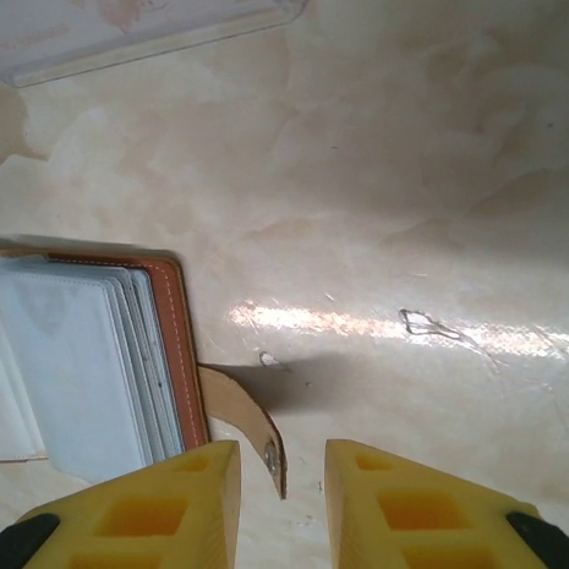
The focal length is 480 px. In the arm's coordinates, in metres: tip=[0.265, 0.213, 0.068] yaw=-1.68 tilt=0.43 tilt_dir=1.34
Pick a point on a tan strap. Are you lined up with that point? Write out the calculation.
Tan strap: at (229, 404)
Where the gripper would land: (364, 327)
Error right in the image: about -0.046 m
Error up in the image: about -0.039 m
Image right, in the arm's axes = (cos(yaw), sin(yaw)) = (cos(-1.68), sin(-1.68)) = (-0.109, -0.994)
Image up, in the arm's axes = (-sin(yaw), cos(yaw)) = (0.994, -0.109)
Move = error right * image right + error up * image up = -0.046 * (-0.109, -0.994) + (-0.039) * (0.994, -0.109) = (-0.034, 0.050) m
New position = tip + move = (0.265, 0.213) + (-0.034, 0.050) = (0.231, 0.263) m
Length of the move = sqrt((-0.034)^2 + 0.050^2) = 0.060 m
Lined up (within 0.02 m)? 0.060 >= 0.02, so no
